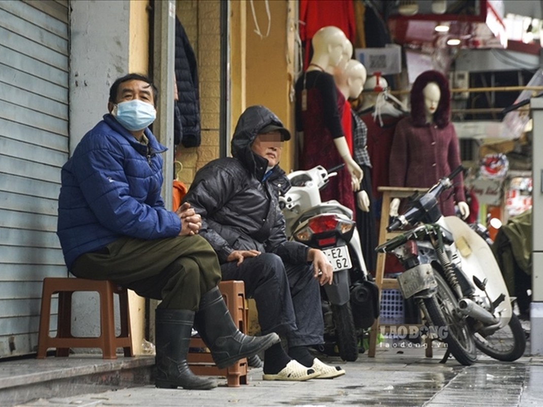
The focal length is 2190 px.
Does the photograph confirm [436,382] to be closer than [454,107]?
Yes

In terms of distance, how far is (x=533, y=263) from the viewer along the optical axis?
1693 cm

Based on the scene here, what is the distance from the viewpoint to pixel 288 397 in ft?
33.6

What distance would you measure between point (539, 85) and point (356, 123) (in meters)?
11.5

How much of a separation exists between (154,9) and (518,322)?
3937 mm

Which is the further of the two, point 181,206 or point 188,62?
point 188,62

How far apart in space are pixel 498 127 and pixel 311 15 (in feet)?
48.5

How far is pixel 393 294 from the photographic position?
1965 centimetres

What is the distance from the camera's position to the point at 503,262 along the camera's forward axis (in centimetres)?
2150

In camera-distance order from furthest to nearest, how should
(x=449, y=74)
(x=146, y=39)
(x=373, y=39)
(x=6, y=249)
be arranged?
1. (x=449, y=74)
2. (x=373, y=39)
3. (x=146, y=39)
4. (x=6, y=249)

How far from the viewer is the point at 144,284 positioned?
35.8 feet

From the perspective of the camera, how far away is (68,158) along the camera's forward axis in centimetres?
1264

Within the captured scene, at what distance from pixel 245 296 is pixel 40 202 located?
124cm

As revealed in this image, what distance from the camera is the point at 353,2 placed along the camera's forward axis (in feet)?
84.6

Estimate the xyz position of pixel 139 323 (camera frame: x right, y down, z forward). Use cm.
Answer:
(-80, 73, 1325)

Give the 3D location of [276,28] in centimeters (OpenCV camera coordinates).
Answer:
(5, -169, 2113)

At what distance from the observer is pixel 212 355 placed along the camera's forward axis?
11.0m

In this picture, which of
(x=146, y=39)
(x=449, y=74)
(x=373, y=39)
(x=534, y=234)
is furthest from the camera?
(x=449, y=74)

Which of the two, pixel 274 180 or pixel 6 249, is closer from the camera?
pixel 6 249

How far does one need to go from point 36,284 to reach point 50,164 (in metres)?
0.81

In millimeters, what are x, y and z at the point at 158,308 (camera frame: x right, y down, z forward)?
(-561, 522, 10849)

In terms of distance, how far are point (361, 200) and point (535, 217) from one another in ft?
11.0

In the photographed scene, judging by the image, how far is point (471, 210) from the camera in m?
31.3
